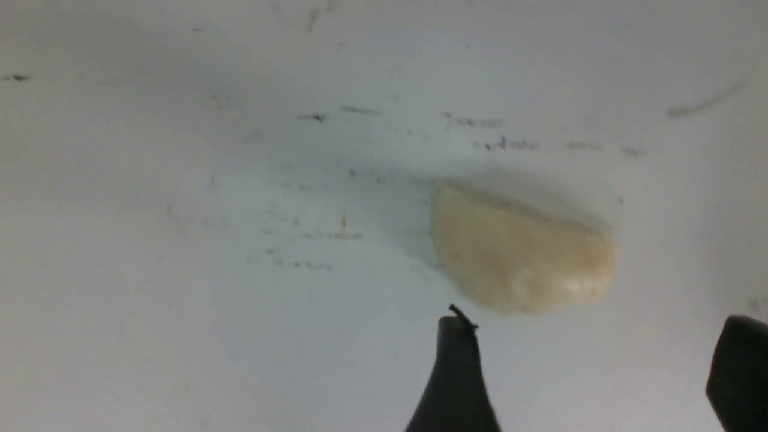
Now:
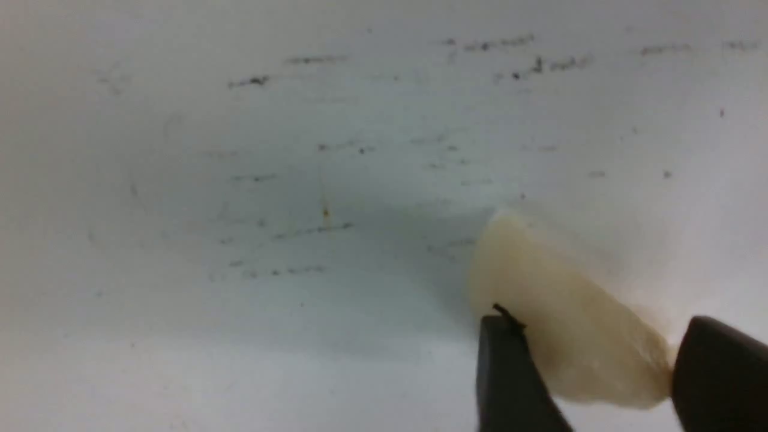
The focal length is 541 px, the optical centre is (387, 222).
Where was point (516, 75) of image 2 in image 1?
[488, 146]
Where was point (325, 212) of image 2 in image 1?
[343, 222]
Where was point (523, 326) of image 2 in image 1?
[475, 327]
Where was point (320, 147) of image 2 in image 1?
[350, 174]
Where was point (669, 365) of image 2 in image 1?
moved
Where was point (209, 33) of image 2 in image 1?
[291, 81]
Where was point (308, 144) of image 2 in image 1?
[342, 170]
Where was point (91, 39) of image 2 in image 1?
[209, 70]
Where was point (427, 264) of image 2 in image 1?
[410, 275]
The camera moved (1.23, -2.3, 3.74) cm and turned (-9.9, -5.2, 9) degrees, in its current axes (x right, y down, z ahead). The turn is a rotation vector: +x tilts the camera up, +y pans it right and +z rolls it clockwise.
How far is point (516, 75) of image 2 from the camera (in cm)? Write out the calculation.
Same point in image 1: (488, 146)
Lens distortion: small
Corrected for the turn = (488, 146) rotated by (9.9, 5.2, -9) degrees = (524, 25)
Parallax in y = 25 − 75 = -50 px
Pixels from centre = 25 − 222 = -197 px
Depth = (focal length × move down − pixels from centre × move ahead) ÷ parallax = (541 × (-2.3) − (-197) × 3.74) ÷ (-50) = (-1244.3 − (-736.78)) ÷ (-50) = -507.52 ÷ (-50) = 10.2 cm
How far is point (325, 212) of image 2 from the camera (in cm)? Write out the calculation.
Same point in image 1: (343, 222)
Lens distortion: small
Corrected for the turn = (343, 222) rotated by (9.9, 5.2, -9) degrees = (385, 131)
Parallax in y = 131 − 212 = -81 px
Pixels from centre = 131 − 222 = -91 px
Depth = (focal length × move down − pixels from centre × move ahead) ÷ parallax = (541 × (-2.3) − (-91) × 3.74) ÷ (-81) = (-1244.3 − (-340.34)) ÷ (-81) = -903.96 ÷ (-81) = 11.2 cm
